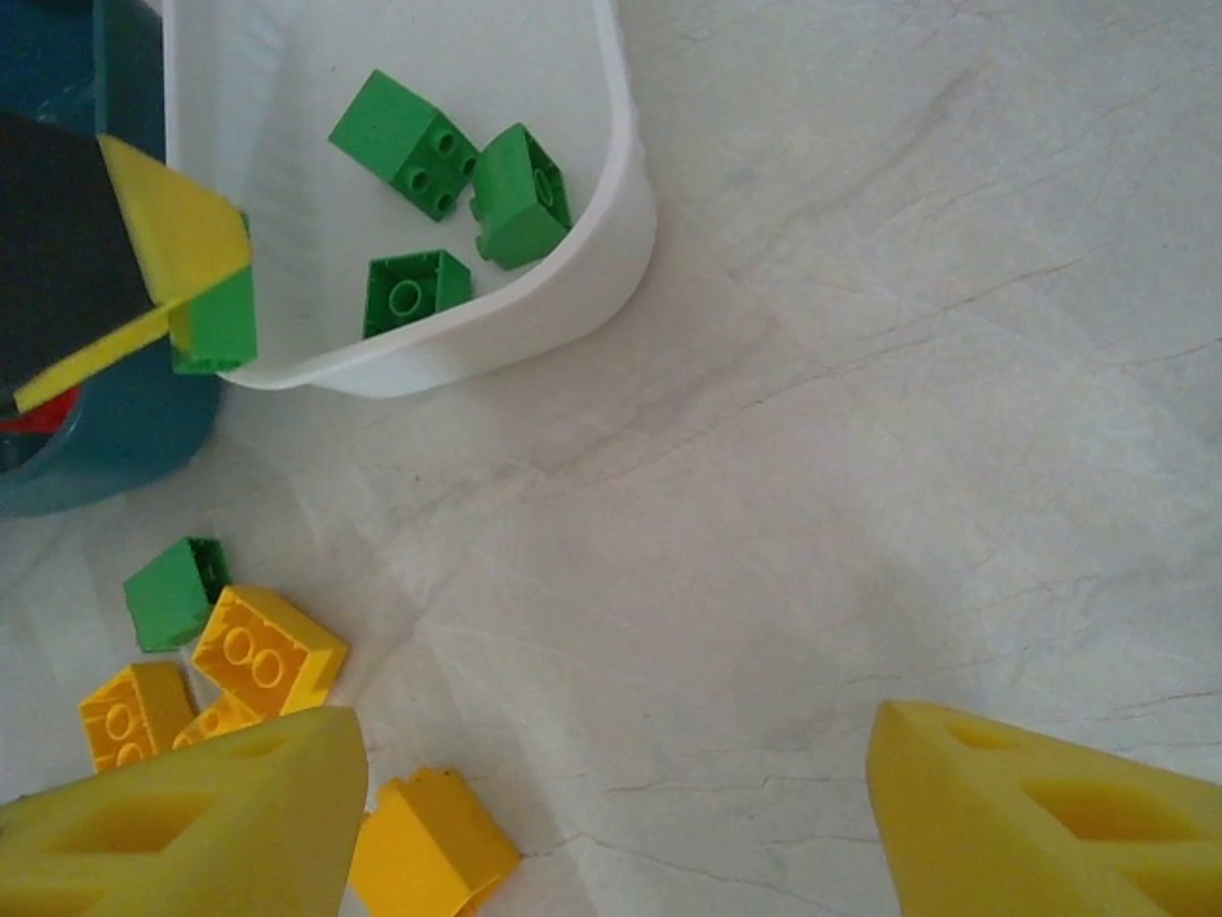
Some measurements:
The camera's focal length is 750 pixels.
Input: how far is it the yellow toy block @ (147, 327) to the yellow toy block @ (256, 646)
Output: 13.9 cm
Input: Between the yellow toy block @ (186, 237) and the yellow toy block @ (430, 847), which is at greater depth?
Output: the yellow toy block @ (430, 847)
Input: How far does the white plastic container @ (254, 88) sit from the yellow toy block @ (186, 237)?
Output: 17.3 cm
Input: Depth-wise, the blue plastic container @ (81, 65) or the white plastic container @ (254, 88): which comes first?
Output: the white plastic container
